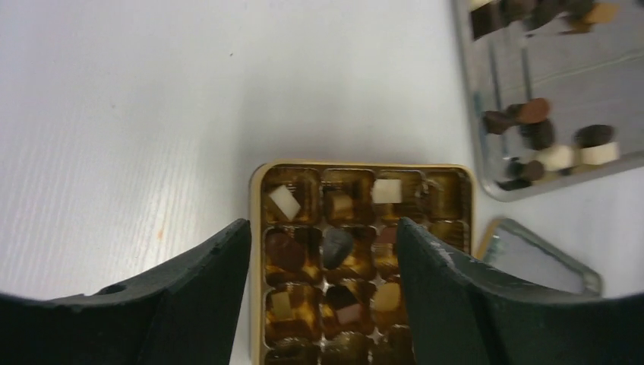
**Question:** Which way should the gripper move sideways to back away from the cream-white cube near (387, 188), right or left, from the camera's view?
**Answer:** Left

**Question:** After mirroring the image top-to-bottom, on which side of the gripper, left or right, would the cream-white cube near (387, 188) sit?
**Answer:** Right

